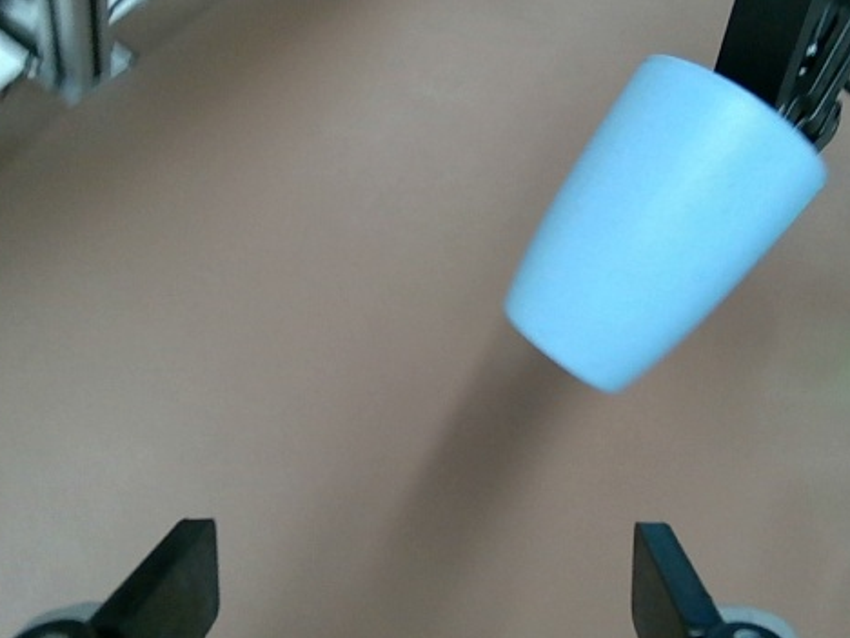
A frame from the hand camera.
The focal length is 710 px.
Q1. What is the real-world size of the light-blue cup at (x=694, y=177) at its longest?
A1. about 11.7 centimeters

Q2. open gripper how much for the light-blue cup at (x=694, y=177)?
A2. about 7.3 centimeters

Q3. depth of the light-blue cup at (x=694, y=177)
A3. about 23.9 centimeters

